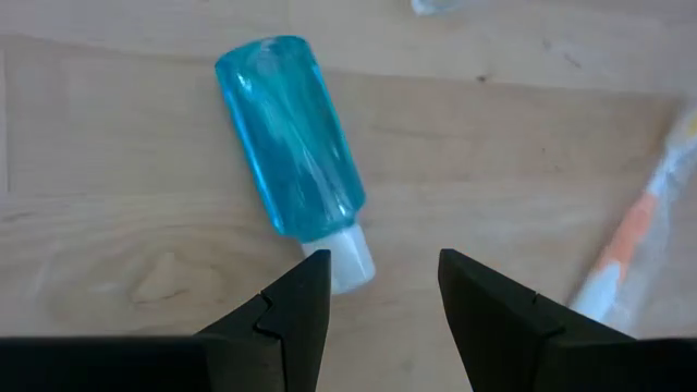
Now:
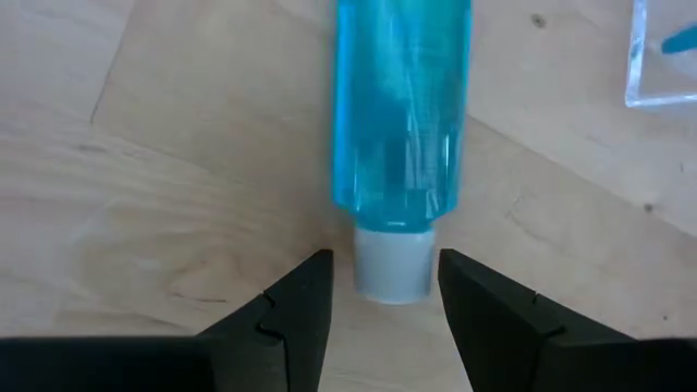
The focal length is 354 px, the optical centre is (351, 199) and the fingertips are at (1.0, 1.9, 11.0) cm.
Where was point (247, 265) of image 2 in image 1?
[194, 255]
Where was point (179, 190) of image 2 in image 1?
[111, 218]
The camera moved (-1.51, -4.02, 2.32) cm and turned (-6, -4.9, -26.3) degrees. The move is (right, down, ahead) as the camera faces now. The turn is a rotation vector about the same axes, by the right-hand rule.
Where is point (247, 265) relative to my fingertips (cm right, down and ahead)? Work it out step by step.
Same point in image 1: (194, 255)
Lens distortion: small
Corrected for the turn = (194, 255) rotated by (6, 4.9, 26.3) degrees = (228, 152)
Parallax in y = 152 - 265 = -113 px
Pixels from centre = 152 - 199 = -47 px
Depth = (focal length * move down - pixels from centre * move ahead) / parallax = (354 * (-4.02) - (-47) * 2.32) / (-113) = (-1423.08 - (-109.04)) / (-113) = -1314.04 / (-113) = 11.6 cm
Right of the camera = (x - centre x) * depth / focal length = (247 - 351) * 11.6 / 354 = -3.4 cm
Down from the camera = (y - centre y) * depth / focal length = (265 - 199) * 11.6 / 354 = 2.2 cm
Offset = (right, down, depth) - fingertips = (-3.4, 2.2, 11.6) - (1.0, 1.9, 11.0) = (-4.4, 0.3, 0.6) cm
Between the fingers? maybe
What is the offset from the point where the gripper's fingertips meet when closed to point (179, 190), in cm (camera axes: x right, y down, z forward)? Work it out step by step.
Same point in image 1: (111, 218)
Lens distortion: small
Corrected for the turn = (111, 218) rotated by (6, 4.9, 26.3) degrees = (172, 84)
Parallax in y = 84 - 190 = -106 px
Pixels from centre = 84 - 199 = -115 px
Depth = (focal length * move down - pixels from centre * move ahead) / parallax = (354 * (-4.02) - (-115) * 2.32) / (-106) = (-1423.08 - (-266.8)) / (-106) = -1156.28 / (-106) = 10.9 cm
Right of the camera = (x - centre x) * depth / focal length = (179 - 351) * 10.9 / 354 = -5.3 cm
Down from the camera = (y - centre y) * depth / focal length = (190 - 199) * 10.9 / 354 = -0.3 cm
Offset = (right, down, depth) - fingertips = (-5.3, -0.3, 10.9) - (1.0, 1.9, 11.0) = (-6.3, -2.2, -0.1) cm
Between the fingers? no
